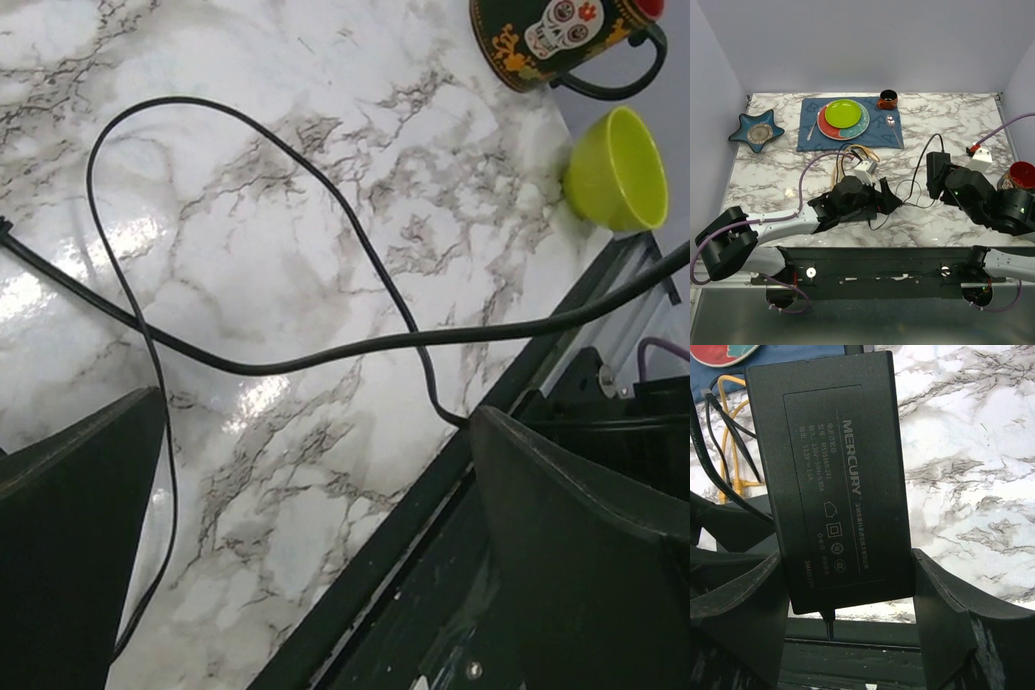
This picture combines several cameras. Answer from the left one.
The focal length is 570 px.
1. L/R offset to the skull mug seen at x=549, y=36 from the tips?
Right: 17.2 cm
2. In the direction the gripper is pointing, how far off is the skull mug seen at x=549, y=36?
Around 38.4 cm
